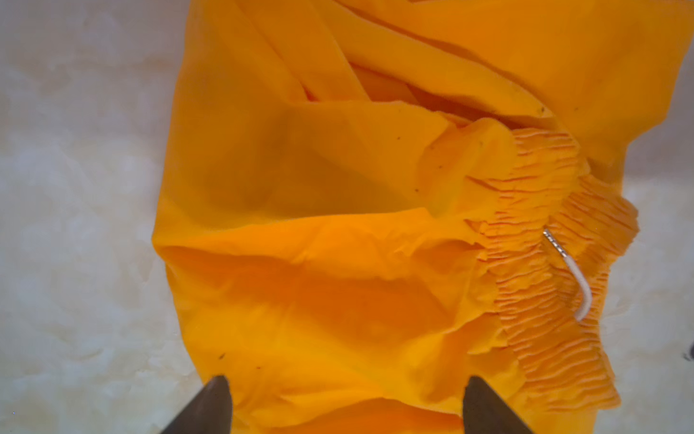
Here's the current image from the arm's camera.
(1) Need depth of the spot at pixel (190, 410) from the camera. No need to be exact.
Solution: approx. 0.08 m
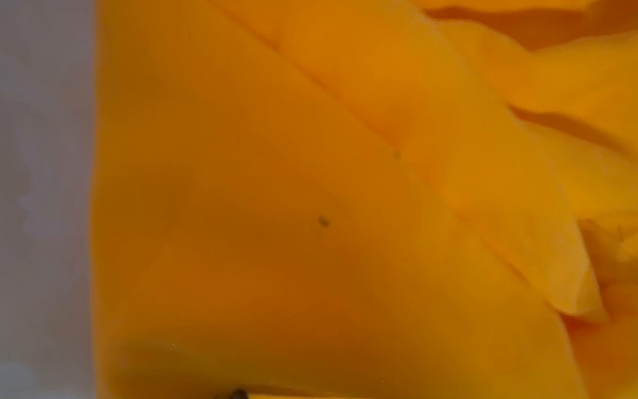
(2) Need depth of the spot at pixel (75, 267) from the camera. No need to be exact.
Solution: approx. 0.08 m
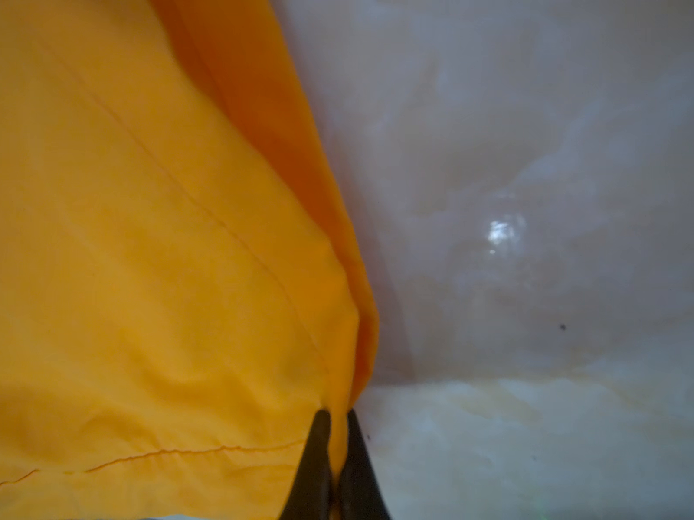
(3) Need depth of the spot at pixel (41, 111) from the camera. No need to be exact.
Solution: approx. 0.07 m
